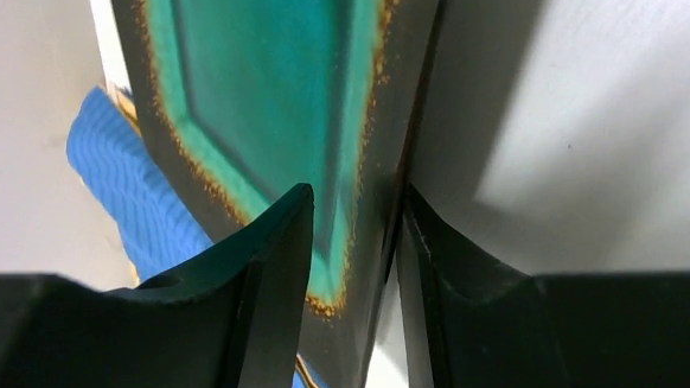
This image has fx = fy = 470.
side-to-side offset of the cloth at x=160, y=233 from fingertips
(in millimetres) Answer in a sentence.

I need to move sideways to line up with the cloth at x=160, y=233, and the move is 195 millimetres to the left.

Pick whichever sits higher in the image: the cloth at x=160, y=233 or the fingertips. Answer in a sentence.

In the image, the fingertips appear higher than the cloth at x=160, y=233.

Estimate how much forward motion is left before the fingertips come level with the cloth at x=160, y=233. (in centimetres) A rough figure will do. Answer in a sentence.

Counting only the direction the gripper points, the cloth at x=160, y=233 is ahead of the jaw tips by 13 centimetres.

